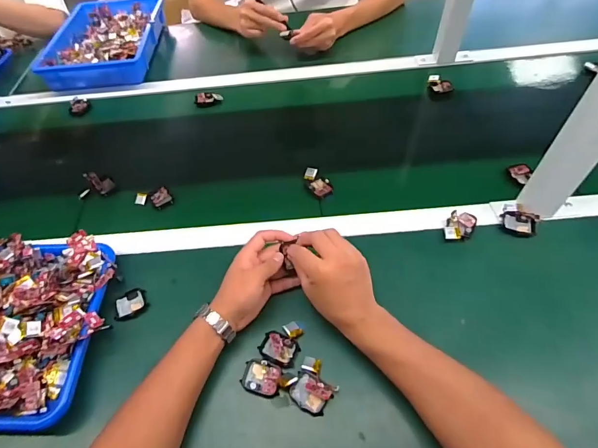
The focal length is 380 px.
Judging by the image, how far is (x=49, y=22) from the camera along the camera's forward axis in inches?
36.22

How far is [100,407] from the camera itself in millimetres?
462

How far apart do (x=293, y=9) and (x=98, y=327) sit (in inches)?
38.68

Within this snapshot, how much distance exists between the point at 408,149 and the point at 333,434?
38.53 inches

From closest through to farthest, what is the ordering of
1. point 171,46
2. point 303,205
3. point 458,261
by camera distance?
1. point 458,261
2. point 303,205
3. point 171,46

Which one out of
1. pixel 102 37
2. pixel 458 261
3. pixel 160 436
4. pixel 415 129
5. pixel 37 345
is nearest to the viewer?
pixel 160 436

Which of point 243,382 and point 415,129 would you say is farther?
point 415,129

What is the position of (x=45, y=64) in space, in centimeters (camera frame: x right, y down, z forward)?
(-56.1, -35.3, 80.1)

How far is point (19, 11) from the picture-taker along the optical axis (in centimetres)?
87.0

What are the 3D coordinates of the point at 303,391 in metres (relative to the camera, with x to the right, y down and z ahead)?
(0.005, 0.198, 0.446)

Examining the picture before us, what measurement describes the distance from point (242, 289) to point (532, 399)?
1.237ft

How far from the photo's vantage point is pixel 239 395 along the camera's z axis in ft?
1.45

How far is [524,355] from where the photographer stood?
19.57 inches

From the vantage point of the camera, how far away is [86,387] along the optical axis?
45.7cm

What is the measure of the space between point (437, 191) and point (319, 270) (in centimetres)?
90.5

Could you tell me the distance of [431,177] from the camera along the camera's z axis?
47.59 inches

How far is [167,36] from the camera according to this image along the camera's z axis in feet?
3.31

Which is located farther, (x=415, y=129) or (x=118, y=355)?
(x=415, y=129)

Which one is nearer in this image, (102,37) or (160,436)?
(160,436)

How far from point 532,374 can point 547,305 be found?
0.09 metres

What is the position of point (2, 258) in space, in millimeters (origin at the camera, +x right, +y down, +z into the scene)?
(-404, 47, 490)

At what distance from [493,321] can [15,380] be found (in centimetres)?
60.7

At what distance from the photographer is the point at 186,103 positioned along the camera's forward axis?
78.8cm
